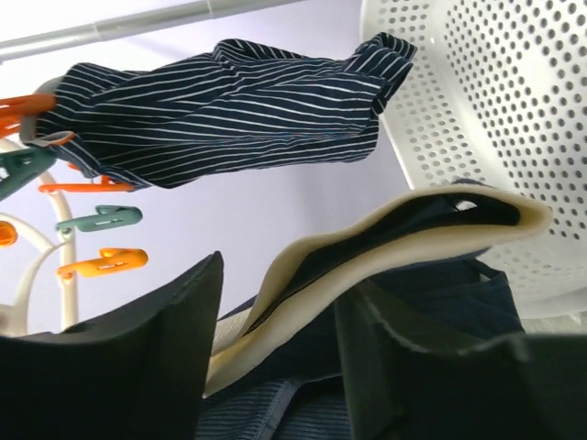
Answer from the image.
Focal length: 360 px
range to the white perforated basket at (488, 109): 357 mm
hand lateral shift for the orange clothespin at (115, 260): Left: 143 mm
remaining gripper advance to the orange clothespin at (115, 260): 81 mm
gripper lateral delta to the white perforated basket at (488, 109): Right: 200 mm
